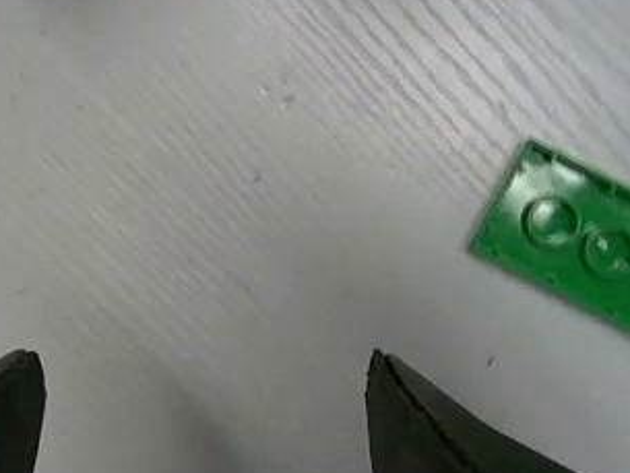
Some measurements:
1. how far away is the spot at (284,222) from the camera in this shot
roughly 23.0 centimeters
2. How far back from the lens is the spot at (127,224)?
roughly 23.5 centimeters
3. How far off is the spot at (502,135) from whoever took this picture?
roughly 22.3 centimeters
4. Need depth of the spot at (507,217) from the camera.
roughly 22.1 centimeters
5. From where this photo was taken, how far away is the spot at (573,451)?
roughly 22.6 centimeters
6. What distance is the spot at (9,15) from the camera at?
roughly 23.4 centimeters
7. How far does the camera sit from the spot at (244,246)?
roughly 23.1 centimeters
